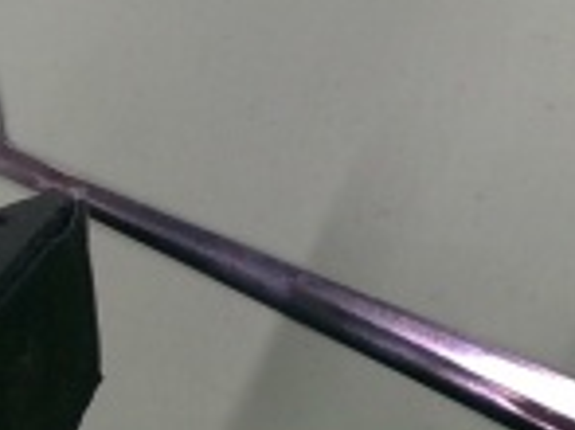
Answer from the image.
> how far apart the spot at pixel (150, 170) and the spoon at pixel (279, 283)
32 millimetres
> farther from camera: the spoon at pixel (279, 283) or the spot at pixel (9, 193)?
The spot at pixel (9, 193)
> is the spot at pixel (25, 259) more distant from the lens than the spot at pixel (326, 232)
No
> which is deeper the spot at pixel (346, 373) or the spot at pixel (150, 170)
The spot at pixel (150, 170)
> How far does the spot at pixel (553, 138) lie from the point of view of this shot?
121 millimetres
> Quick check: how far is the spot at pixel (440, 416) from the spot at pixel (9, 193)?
87 millimetres
